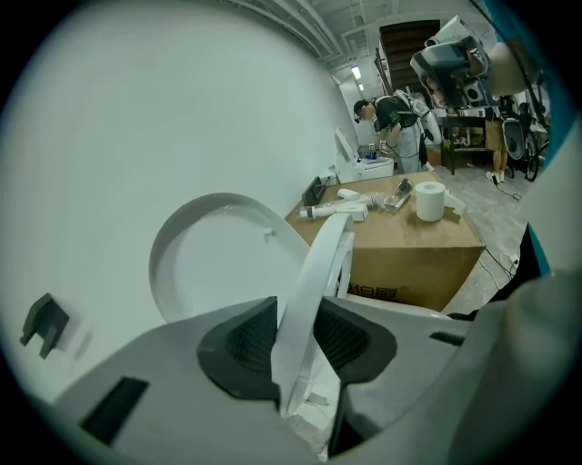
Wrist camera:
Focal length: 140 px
Operator: How much more distant from the viewpoint is pixel 296,214 than the lid at pixel 219,268? Round it.
Robot: 50 cm.
Operator: i need the depth for pixel 283,271
Round it.
Robot: 38 cm.
Operator: Compute the depth of pixel 265,115 in camera coordinates. Round it.
Robot: 66 cm.
Operator: So how far away from us is pixel 386,210 in this picture? Round it.
Robot: 48 cm.
Operator: Give me the range from the camera to pixel 230,196. Round it.
Robot: 28 cm.
Operator: how far pixel 296,214 from pixel 280,301
Round it.
Robot: 50 cm.
